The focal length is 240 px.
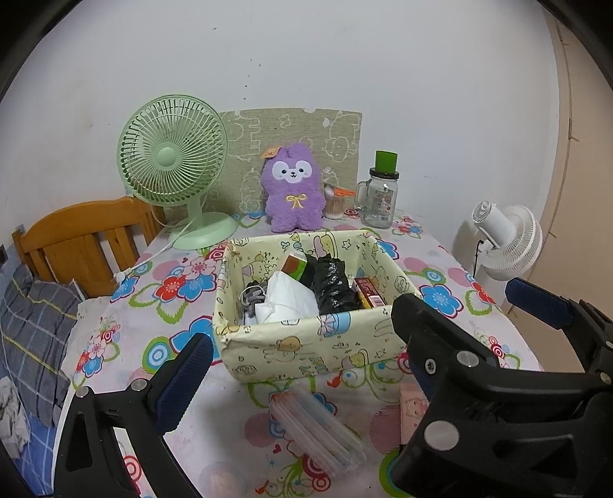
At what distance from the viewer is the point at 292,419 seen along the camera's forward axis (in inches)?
7.83

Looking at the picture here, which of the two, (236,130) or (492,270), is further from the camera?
(492,270)

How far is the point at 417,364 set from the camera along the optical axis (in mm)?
70

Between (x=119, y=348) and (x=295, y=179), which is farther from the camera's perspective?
(x=295, y=179)

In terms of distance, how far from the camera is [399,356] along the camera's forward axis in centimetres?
26.5

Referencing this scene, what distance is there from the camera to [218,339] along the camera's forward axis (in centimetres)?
17.1

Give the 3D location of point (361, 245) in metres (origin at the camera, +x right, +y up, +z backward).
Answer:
(0.075, 0.033, -0.331)

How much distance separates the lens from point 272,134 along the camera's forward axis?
524 mm

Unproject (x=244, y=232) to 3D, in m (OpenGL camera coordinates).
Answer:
(-0.152, 0.084, -0.532)

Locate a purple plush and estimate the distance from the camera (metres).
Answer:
(293, 192), 0.499 metres

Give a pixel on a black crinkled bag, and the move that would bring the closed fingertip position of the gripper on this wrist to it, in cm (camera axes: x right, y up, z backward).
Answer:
(333, 285), offset (2.9, 1.4, -14.6)

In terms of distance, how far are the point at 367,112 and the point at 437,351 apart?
64.5 cm

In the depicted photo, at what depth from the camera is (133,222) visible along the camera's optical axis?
54.0cm

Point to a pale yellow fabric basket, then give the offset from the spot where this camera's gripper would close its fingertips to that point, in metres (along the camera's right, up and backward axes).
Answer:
(307, 345), offset (-0.002, -0.031, -0.062)

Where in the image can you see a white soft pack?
[287, 301]

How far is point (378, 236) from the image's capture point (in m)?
0.525

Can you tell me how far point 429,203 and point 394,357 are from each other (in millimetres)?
616

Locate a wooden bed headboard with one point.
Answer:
(84, 238)

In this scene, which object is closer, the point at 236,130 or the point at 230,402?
the point at 230,402

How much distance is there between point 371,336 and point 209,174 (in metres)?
0.386

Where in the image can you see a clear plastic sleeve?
[318,429]

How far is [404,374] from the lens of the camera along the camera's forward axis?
0.242 m

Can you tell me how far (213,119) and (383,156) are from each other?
36.5 cm
